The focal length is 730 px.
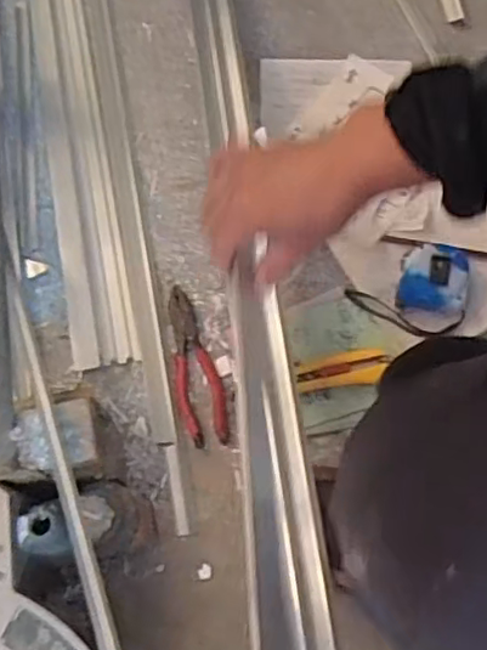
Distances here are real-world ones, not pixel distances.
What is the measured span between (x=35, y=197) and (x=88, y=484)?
1.220ft

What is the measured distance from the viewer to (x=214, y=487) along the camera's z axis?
710mm

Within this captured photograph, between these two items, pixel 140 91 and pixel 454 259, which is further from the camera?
pixel 140 91

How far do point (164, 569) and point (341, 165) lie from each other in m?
0.418

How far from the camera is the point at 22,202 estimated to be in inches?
33.40

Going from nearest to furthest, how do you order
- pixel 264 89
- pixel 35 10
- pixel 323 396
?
pixel 323 396 < pixel 264 89 < pixel 35 10

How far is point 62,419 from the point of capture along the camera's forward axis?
0.637m

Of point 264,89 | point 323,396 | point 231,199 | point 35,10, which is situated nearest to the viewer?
point 231,199

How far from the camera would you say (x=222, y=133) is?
811 millimetres

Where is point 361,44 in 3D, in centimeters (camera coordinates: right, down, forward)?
(14.9, -35.5, 90.5)

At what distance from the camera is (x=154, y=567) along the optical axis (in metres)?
0.682

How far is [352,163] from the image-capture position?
1.483 ft

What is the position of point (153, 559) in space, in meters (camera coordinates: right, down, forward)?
(-0.083, 0.216, 0.686)

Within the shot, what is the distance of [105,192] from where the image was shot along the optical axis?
859mm

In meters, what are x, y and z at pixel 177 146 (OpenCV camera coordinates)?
(-0.079, -0.217, 0.874)

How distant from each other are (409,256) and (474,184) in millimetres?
328

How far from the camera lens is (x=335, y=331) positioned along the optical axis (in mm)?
756

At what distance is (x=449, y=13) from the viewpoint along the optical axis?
93.3 cm

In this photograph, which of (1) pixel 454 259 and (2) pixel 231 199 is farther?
(1) pixel 454 259

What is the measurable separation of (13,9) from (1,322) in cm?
54.6

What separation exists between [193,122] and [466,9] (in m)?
0.400

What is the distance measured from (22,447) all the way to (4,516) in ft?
0.212

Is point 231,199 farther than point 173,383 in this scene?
No
